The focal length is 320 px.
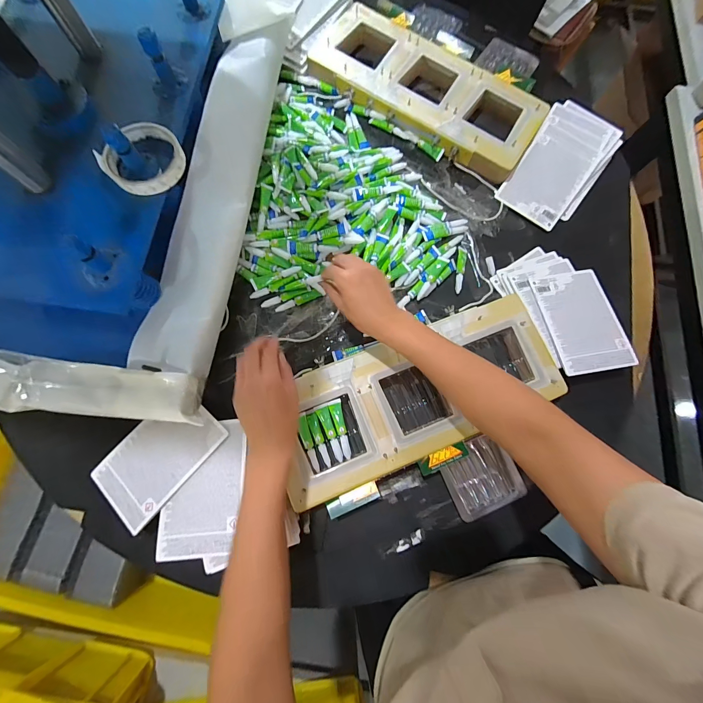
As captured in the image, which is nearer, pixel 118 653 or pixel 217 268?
pixel 217 268

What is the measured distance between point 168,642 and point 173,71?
94.0cm

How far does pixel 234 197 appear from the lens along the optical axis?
18.06 inches

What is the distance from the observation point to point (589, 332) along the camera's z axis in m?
0.494

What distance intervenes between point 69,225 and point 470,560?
656 millimetres

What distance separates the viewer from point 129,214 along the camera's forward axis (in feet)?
1.246

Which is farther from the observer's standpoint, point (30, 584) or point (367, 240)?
point (30, 584)

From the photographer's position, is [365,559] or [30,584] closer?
[365,559]

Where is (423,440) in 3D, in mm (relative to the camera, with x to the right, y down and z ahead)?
(101, 126, 446)

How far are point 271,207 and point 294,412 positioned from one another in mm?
355

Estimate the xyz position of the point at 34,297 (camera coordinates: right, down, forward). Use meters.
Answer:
(-0.352, -0.060, 0.351)

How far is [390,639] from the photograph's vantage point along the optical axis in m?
0.432

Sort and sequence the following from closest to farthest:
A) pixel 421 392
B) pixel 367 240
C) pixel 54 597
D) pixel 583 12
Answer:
1. pixel 421 392
2. pixel 367 240
3. pixel 54 597
4. pixel 583 12

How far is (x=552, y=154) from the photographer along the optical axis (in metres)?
0.563

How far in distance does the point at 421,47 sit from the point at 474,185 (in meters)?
0.275

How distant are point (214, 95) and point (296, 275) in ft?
0.871

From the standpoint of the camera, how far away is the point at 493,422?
356mm

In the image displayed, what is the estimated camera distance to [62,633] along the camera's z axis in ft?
1.829

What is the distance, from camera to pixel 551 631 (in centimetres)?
22.6

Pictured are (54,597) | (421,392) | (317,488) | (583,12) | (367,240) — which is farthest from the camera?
(583,12)

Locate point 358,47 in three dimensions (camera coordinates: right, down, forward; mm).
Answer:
(15, -608, 635)

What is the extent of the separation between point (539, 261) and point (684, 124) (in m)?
0.458

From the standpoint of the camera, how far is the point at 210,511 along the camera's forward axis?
1.366ft
